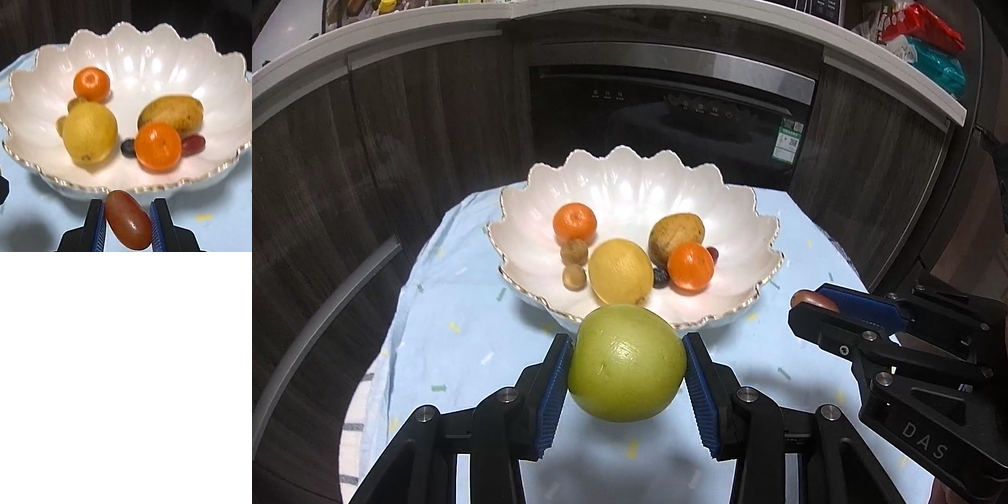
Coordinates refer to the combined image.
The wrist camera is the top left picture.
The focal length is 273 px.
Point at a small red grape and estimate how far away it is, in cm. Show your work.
Position in the image: (128, 225)
Opposite edges: (112, 231), (143, 210)
Span in the image = √((143 - 112)² + (231 - 210)²) = 37 px
Actual span ≈ 1.6 cm
Distance from the camera = focal length × actual span / span in the image = 273 × 1.6 / 37 = 11.8 cm
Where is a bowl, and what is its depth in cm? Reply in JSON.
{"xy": [247, 96], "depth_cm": 27.5}
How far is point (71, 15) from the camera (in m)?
0.648
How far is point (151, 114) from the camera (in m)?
0.284
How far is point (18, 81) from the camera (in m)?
0.302
